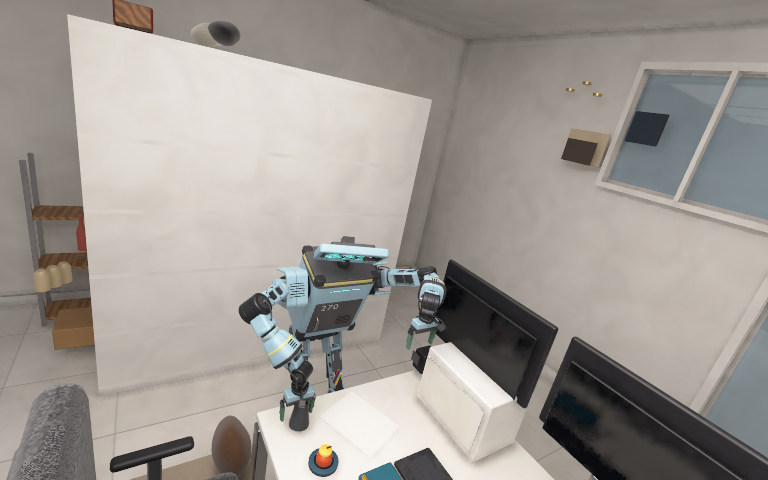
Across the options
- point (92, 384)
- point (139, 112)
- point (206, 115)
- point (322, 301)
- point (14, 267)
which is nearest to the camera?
point (322, 301)

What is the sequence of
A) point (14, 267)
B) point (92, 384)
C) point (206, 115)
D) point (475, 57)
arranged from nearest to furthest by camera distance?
point (206, 115) < point (92, 384) < point (14, 267) < point (475, 57)

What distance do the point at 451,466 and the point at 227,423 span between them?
4.063 feet

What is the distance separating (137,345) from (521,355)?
2.352 m

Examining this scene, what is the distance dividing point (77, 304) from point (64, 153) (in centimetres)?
123.3

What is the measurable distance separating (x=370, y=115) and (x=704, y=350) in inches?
112.23

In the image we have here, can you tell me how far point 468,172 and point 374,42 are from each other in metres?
1.750

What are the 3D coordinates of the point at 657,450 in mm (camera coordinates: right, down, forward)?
(811, 624, 1103)

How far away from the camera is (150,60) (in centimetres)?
189.9

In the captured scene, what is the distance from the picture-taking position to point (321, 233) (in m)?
2.801

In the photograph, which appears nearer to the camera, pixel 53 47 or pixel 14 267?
pixel 53 47

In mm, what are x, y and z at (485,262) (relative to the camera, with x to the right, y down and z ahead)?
(1153, 255, 4225)

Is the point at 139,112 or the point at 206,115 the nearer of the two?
the point at 139,112

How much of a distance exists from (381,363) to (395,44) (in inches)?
126.68

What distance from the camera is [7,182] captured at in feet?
9.137

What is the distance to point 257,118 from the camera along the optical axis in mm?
2265

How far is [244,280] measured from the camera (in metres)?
2.625

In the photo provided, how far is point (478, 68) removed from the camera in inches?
167.03

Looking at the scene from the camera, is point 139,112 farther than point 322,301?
Yes

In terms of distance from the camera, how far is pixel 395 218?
311.1 cm

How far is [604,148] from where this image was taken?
294.0 centimetres

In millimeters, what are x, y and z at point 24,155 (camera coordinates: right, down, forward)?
(-2682, -630, 2776)

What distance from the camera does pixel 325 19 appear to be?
3.484 meters
